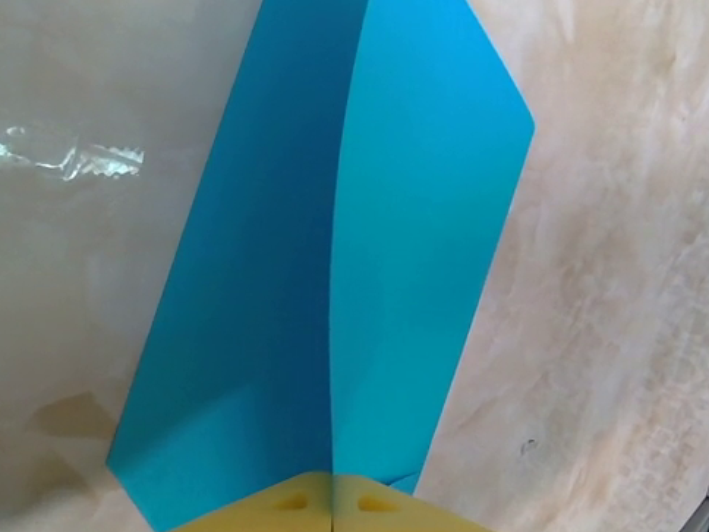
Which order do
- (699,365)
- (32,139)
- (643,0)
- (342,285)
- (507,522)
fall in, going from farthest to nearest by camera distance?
(699,365), (507,522), (643,0), (342,285), (32,139)

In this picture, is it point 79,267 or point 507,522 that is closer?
point 79,267

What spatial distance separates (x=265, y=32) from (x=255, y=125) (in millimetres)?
15

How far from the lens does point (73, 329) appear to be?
84mm

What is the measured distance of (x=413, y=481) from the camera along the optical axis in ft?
0.535

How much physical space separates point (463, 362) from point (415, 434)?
0.027m

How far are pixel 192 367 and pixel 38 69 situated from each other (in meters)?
0.052

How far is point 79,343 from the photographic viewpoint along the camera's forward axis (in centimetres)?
8.5

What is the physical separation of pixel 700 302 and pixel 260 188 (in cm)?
34.3

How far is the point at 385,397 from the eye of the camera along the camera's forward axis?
0.461ft

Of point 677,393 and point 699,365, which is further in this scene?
point 699,365

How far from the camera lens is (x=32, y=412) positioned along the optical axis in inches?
3.25

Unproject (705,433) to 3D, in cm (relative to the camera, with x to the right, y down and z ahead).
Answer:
(29.4, 14.0, 48.6)

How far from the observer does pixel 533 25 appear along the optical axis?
153 millimetres

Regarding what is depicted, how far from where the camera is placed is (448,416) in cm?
17.1

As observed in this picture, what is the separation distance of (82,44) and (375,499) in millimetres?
74

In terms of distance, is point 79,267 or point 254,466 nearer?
point 79,267

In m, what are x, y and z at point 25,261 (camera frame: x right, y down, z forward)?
(-0.045, -0.001, 0.077)

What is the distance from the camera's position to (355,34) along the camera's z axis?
10.7 centimetres

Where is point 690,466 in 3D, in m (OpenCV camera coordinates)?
(0.278, 0.166, 0.477)

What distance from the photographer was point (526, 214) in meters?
0.174

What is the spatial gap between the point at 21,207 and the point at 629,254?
0.231m

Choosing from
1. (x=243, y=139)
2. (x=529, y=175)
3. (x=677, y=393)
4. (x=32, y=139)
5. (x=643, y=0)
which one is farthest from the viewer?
(x=677, y=393)
